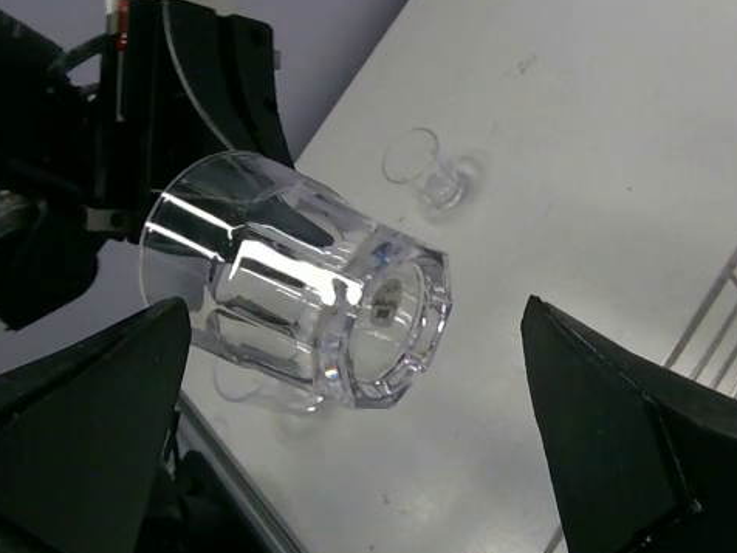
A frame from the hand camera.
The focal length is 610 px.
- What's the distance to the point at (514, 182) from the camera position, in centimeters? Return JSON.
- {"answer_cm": 59.3}
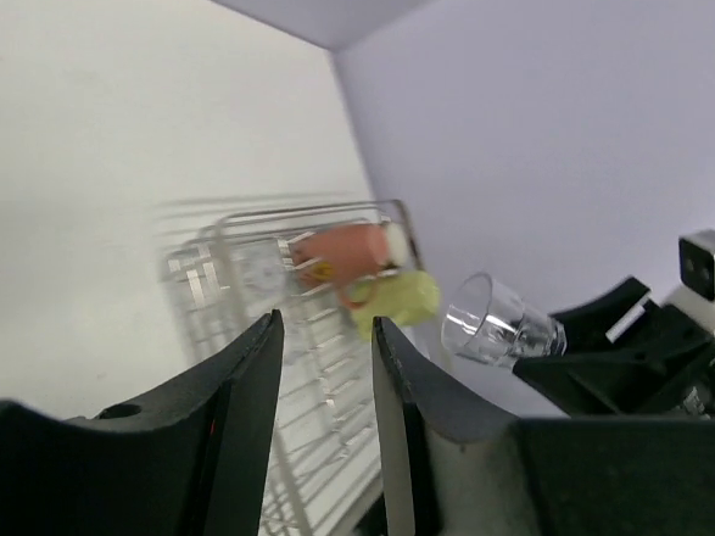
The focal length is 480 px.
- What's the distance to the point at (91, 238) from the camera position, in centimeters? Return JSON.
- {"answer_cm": 40.7}
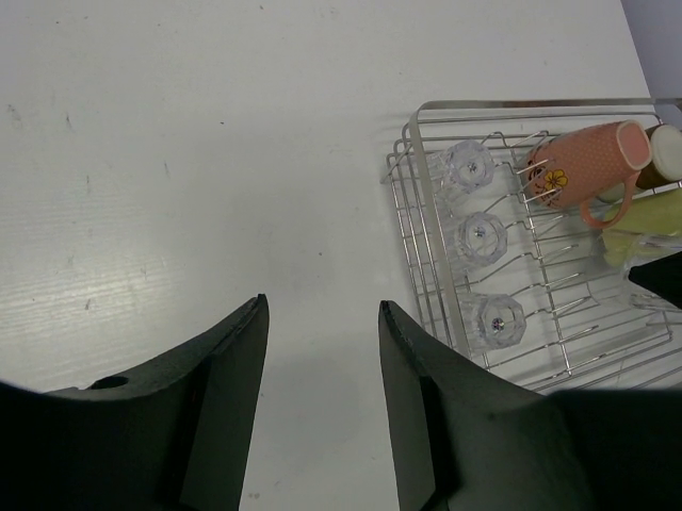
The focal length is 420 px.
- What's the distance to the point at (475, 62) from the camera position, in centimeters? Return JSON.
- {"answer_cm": 53.1}
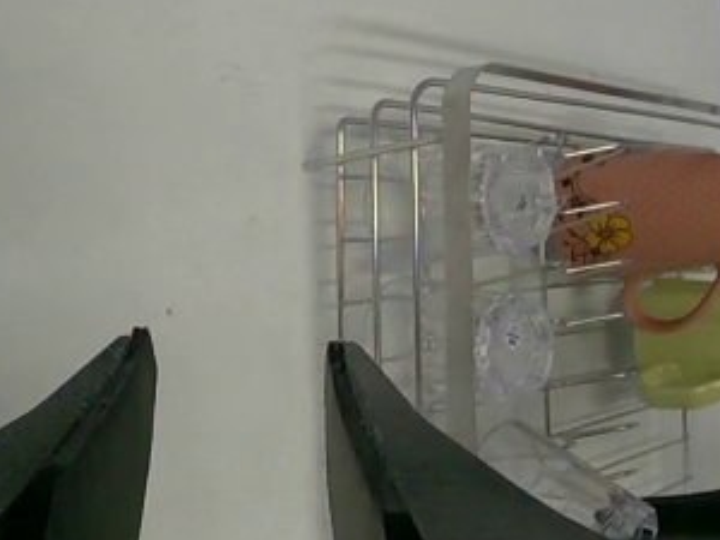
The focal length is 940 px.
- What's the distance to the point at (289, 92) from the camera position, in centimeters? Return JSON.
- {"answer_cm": 45.8}
